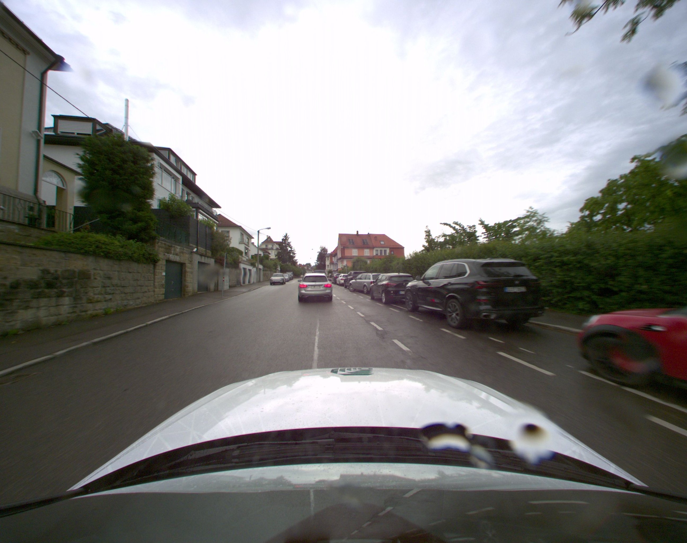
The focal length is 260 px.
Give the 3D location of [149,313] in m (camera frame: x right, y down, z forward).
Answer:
(-7.59, 1.63, 9.83)

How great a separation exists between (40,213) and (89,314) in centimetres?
742

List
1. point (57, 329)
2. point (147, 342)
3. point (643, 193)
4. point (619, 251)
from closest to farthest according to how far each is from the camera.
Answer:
point (147, 342) < point (619, 251) < point (57, 329) < point (643, 193)

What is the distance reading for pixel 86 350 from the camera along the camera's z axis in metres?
5.57

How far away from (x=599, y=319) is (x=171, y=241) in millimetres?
17180

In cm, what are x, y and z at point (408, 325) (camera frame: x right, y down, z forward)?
(157, 142, 670)

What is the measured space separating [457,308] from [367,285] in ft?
37.4

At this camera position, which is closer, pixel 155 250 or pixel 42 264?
pixel 42 264

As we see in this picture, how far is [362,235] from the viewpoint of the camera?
247ft

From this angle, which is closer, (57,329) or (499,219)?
(57,329)

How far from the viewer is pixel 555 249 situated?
795 cm

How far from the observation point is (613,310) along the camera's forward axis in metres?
3.39

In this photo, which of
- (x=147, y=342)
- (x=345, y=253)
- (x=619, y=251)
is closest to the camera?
(x=147, y=342)

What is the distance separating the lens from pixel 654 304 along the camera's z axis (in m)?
3.34

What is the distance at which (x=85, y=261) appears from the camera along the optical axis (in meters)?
8.82

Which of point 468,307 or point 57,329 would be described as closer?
point 468,307

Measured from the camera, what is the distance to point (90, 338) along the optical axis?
20.6ft

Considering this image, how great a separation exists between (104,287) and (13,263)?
122 inches

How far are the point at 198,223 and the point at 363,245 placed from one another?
181 feet

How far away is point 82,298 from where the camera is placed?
8.60m

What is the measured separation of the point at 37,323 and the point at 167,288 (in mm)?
7384

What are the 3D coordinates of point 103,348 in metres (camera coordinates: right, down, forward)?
(-5.44, 1.72, 5.72)

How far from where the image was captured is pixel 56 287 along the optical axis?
25.4 feet
